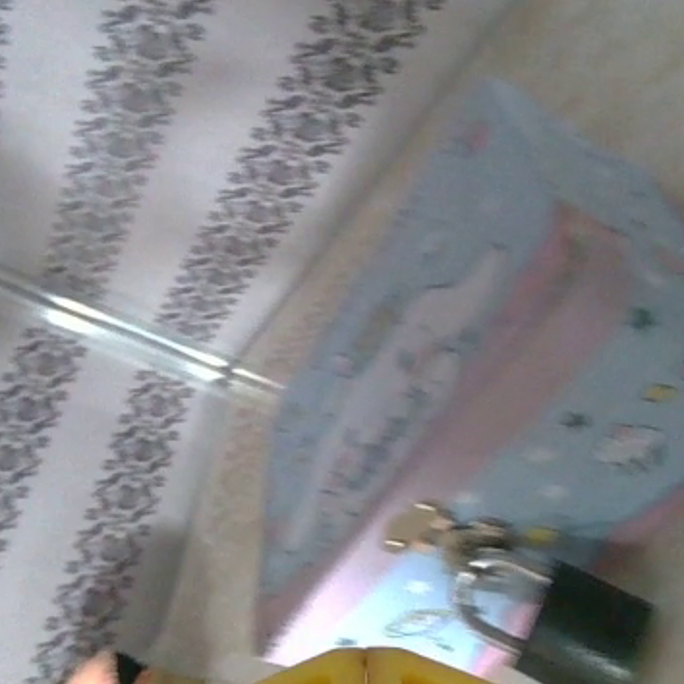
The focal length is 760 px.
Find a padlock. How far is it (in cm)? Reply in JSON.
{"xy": [582, 646], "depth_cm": 19.5}
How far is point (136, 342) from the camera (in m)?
0.91
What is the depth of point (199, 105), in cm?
61.0
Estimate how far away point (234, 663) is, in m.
0.51
